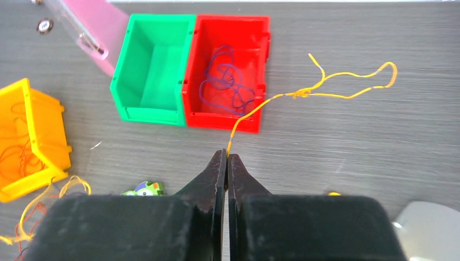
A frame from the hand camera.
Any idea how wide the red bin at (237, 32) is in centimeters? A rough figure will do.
12 cm
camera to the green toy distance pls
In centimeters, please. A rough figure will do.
38 cm
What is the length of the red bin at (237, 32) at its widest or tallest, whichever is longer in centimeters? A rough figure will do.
18 cm
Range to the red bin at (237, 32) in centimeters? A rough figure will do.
40 cm
